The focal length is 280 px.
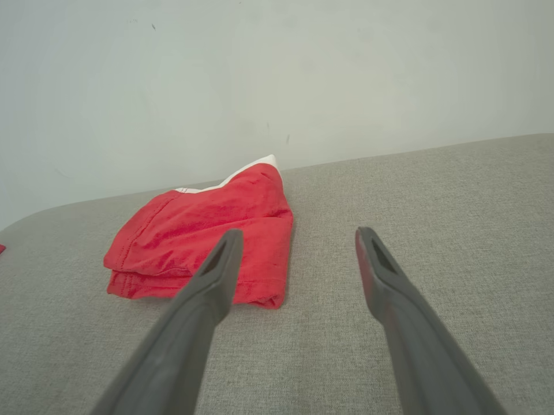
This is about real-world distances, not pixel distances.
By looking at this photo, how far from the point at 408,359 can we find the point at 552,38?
0.629 metres

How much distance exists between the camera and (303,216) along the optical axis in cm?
31.6

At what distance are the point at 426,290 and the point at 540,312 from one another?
7.3 cm

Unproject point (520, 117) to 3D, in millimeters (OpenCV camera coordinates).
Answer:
(447, -169, 475)

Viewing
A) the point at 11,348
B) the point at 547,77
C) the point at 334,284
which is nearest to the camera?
the point at 334,284

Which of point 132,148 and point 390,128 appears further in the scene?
point 132,148

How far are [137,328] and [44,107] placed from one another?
649 mm

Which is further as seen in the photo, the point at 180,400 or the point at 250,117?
the point at 250,117

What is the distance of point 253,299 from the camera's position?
209 millimetres

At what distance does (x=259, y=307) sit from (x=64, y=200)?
79.0 cm

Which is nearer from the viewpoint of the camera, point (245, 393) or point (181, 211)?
point (245, 393)

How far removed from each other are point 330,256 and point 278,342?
0.294 feet

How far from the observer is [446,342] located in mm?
58

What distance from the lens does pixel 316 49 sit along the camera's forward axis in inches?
19.71

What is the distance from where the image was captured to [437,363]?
0.178 ft

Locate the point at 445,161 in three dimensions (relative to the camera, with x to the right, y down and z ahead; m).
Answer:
(0.220, -0.061, 0.350)

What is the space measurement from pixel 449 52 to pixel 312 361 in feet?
1.739

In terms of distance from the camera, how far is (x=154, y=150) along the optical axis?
665mm

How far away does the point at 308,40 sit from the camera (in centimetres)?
49.6

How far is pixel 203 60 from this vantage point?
548 mm

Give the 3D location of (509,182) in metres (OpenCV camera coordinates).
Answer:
(0.250, -0.028, 0.276)

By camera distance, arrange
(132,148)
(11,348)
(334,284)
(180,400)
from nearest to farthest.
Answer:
(180,400) → (334,284) → (11,348) → (132,148)

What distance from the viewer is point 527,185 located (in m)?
0.266
